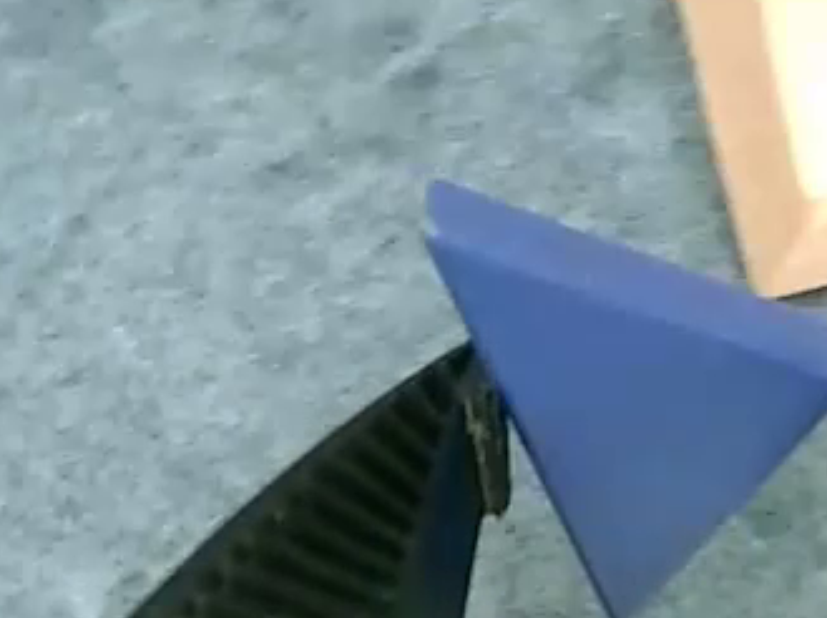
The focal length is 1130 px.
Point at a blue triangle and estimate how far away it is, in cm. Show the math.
Position in the image: (662, 385)
Endpoints: (510, 413), (749, 294)
Apparent size = sqrt((749 - 510)^2 + (413 - 294)^2) = 267 px
Real size ≈ 2.8 cm
Depth = focal length * real size / apparent size = 1130 * 2.8 / 267 = 11.9 cm
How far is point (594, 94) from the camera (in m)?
0.16
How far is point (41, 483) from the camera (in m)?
0.19
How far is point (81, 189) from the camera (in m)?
0.17
